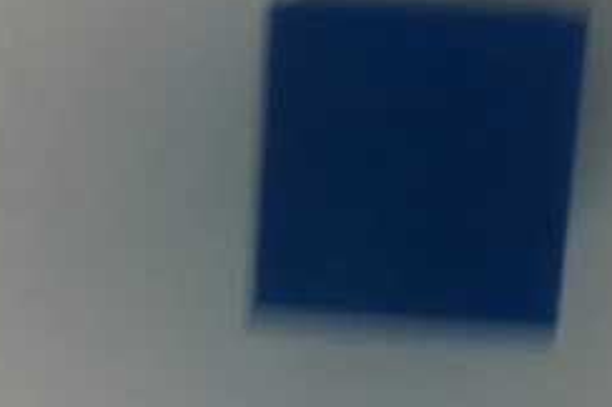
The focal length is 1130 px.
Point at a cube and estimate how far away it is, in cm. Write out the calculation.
Location: (420, 167)
Edges: (403, 321), (428, 1)
Size in the image = √((428 - 403)² + (321 - 1)²) = 321 px
Actual size ≈ 4.9 cm
Depth = focal length × actual size / size in the image = 1130 × 4.9 / 321 = 17.2 cm
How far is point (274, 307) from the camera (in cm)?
17.8
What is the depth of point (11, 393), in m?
0.234
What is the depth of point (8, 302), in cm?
23.0
